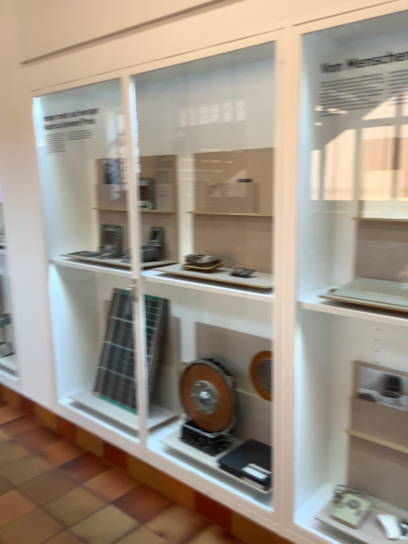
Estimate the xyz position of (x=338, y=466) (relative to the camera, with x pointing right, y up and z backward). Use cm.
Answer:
(62, -90, -226)

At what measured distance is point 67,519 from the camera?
2.39m

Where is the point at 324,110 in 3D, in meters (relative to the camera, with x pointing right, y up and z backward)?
(0.51, 0.68, -2.04)

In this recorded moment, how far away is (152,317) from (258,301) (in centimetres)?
93

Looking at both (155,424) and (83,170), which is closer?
(155,424)

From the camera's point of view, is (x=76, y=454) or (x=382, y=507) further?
(x=76, y=454)

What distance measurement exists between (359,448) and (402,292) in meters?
0.80

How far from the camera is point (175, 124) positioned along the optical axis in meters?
2.63

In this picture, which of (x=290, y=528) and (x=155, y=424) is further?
(x=155, y=424)

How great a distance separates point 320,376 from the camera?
7.36 feet

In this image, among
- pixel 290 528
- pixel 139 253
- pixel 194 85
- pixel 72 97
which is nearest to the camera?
pixel 290 528

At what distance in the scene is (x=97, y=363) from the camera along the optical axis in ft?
10.6

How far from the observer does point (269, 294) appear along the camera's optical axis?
196cm

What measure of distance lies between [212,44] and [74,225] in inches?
67.8

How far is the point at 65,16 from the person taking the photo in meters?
2.44

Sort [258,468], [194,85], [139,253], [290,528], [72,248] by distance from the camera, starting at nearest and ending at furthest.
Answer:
[290,528]
[258,468]
[194,85]
[139,253]
[72,248]

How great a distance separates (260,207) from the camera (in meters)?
2.29

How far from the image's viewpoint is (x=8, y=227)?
324 centimetres

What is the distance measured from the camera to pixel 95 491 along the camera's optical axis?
8.53 feet

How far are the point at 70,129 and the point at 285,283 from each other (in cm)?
199

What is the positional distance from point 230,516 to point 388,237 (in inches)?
56.9

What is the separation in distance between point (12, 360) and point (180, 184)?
2.06 metres

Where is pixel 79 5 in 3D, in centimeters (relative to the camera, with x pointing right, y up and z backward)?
(-61, 130, -236)
